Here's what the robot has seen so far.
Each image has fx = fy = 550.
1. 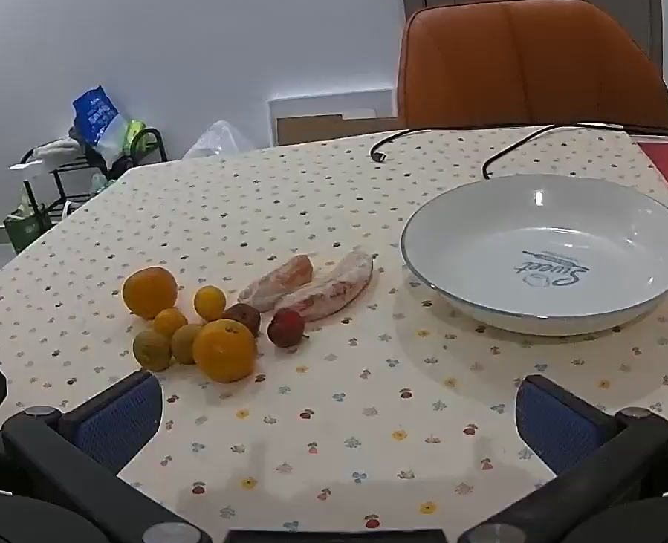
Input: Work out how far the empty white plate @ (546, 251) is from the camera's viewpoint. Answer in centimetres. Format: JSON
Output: {"answer_cm": 40.6}
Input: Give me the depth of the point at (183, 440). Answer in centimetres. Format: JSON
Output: {"answer_cm": 29.5}
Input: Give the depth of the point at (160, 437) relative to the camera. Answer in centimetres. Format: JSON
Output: {"answer_cm": 30.1}
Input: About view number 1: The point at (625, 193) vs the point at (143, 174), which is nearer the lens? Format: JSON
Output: {"answer": "point at (625, 193)"}
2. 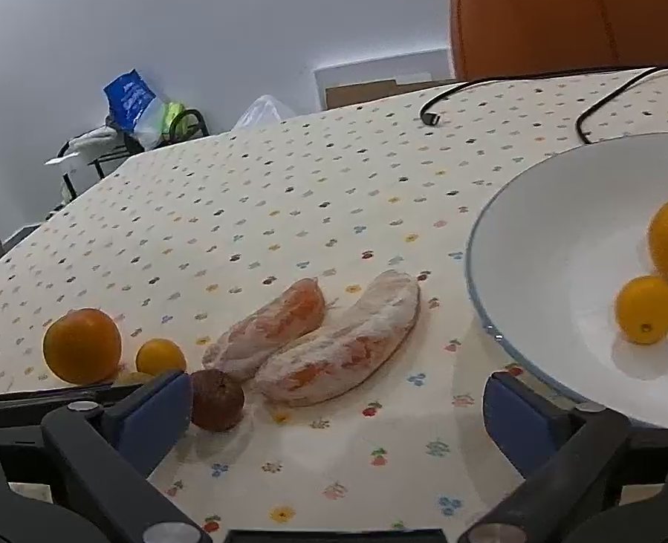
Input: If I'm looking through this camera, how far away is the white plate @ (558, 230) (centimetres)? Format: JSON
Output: {"answer_cm": 24.4}
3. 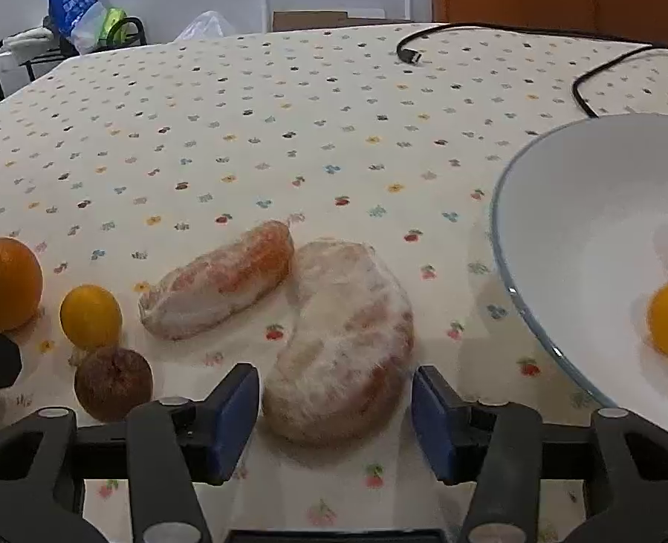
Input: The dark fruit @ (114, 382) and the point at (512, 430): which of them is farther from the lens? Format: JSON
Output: {"answer": "dark fruit @ (114, 382)"}
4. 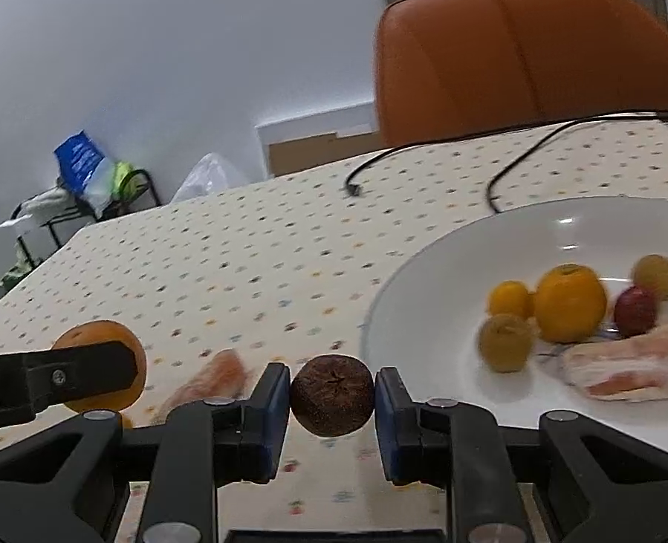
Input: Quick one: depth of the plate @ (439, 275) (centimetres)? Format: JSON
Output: {"answer_cm": 29.6}
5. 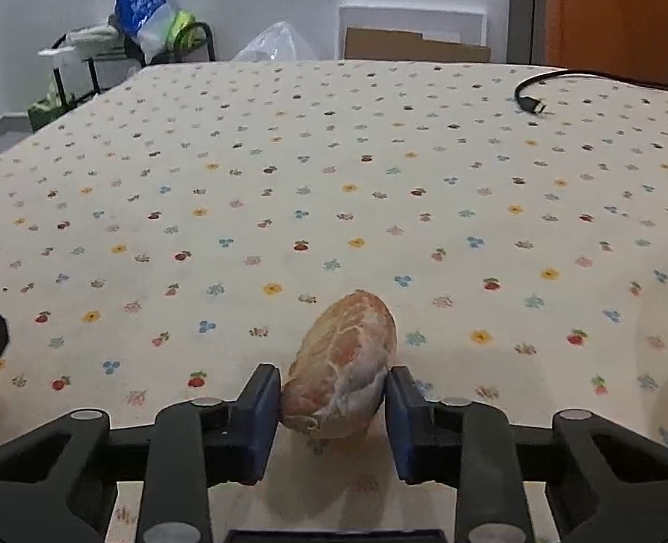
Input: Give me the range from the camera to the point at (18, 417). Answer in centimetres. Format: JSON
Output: {"answer_cm": 18.4}
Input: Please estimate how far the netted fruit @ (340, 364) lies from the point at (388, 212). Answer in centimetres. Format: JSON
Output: {"answer_cm": 15.4}
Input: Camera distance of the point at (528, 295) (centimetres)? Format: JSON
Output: {"answer_cm": 22.1}
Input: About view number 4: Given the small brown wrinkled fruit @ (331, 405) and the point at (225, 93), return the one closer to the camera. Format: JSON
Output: {"answer": "small brown wrinkled fruit @ (331, 405)"}
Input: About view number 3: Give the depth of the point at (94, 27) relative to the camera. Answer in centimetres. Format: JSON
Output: {"answer_cm": 163.6}
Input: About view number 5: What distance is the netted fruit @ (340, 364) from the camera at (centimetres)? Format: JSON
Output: {"answer_cm": 13.6}
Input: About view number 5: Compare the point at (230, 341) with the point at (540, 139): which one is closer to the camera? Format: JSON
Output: {"answer": "point at (230, 341)"}
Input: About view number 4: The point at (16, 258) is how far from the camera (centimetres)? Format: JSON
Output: {"answer_cm": 238.0}
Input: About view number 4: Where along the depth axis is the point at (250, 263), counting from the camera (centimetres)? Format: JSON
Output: {"answer_cm": 44.3}
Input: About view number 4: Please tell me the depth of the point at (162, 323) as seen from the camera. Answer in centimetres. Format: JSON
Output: {"answer_cm": 39.6}
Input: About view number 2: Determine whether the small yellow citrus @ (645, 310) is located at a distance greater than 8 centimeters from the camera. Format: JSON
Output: {"answer": true}
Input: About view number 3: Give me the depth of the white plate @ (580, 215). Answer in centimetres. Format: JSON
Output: {"answer_cm": 21.0}
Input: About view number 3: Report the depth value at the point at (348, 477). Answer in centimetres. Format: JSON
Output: {"answer_cm": 15.0}
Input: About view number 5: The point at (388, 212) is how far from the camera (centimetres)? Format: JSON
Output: {"answer_cm": 27.9}
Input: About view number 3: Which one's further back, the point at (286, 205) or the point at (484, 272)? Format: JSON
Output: {"answer": "point at (286, 205)"}
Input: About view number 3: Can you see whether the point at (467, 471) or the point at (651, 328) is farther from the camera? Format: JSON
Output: {"answer": "point at (651, 328)"}
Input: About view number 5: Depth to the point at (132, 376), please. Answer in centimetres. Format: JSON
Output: {"answer_cm": 20.0}
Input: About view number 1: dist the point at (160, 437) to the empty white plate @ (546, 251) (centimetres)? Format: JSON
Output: {"answer_cm": 30.5}
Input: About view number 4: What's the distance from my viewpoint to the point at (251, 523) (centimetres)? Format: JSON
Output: {"answer_cm": 21.7}
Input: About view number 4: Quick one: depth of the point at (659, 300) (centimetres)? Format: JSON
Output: {"answer_cm": 24.6}
